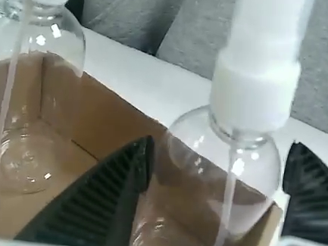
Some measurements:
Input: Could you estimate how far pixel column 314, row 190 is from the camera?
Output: About 10.3 centimetres.
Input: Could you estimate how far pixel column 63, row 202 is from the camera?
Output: About 10.3 centimetres.
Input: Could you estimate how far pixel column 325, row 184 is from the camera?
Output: About 10.5 centimetres.
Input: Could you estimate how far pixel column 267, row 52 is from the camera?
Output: About 9.3 centimetres.
